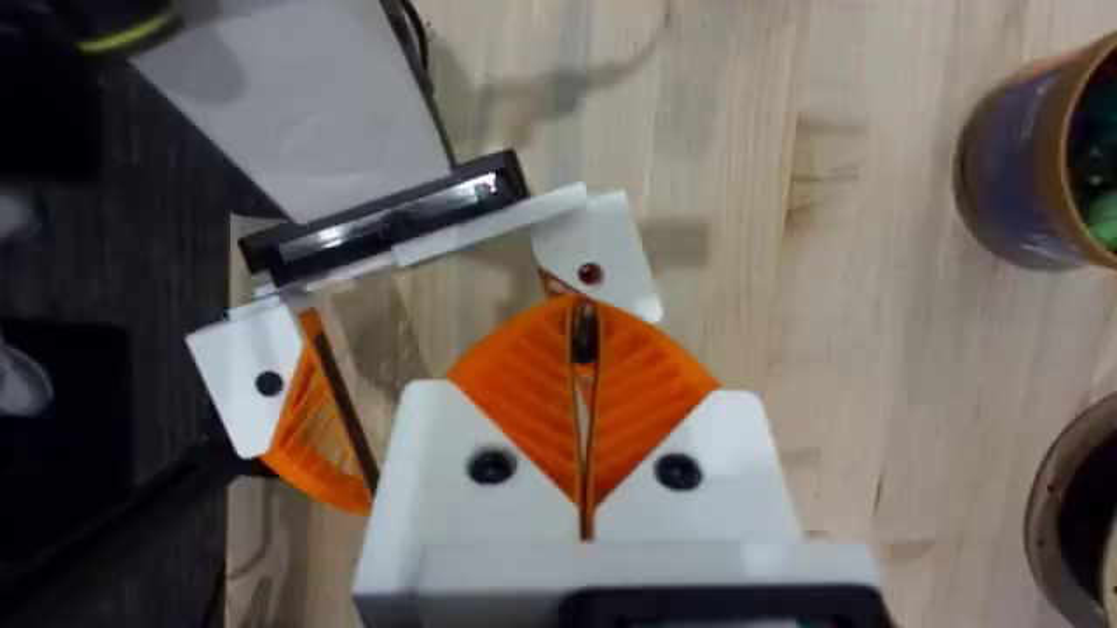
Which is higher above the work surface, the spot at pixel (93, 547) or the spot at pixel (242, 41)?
The spot at pixel (242, 41).

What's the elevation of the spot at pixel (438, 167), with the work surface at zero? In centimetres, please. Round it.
Roughly 20 cm.

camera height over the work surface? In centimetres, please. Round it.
Roughly 42 cm.

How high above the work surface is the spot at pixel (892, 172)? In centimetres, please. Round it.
Roughly 0 cm.

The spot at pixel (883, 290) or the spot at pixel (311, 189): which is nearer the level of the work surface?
The spot at pixel (883, 290).

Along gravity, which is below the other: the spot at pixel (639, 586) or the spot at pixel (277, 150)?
The spot at pixel (277, 150).

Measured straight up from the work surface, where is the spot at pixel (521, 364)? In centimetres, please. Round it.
Roughly 28 cm.

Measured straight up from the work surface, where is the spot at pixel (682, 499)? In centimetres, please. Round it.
Roughly 32 cm.

